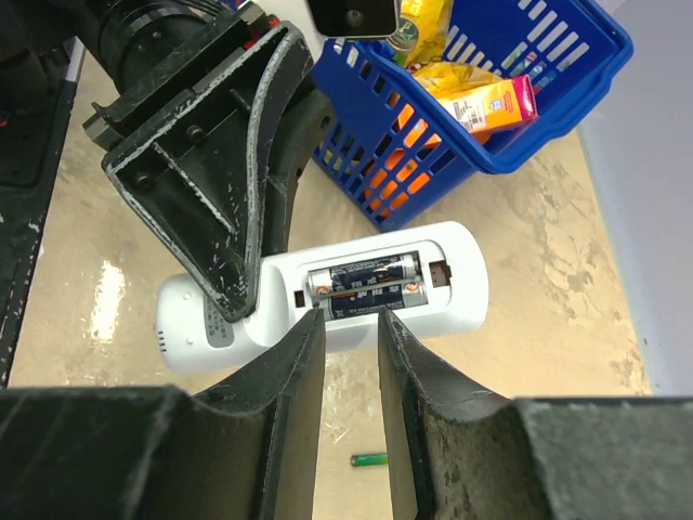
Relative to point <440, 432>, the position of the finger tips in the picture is higher.
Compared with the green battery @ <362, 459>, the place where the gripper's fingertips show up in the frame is higher.
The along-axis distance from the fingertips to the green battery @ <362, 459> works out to 0.032 m.
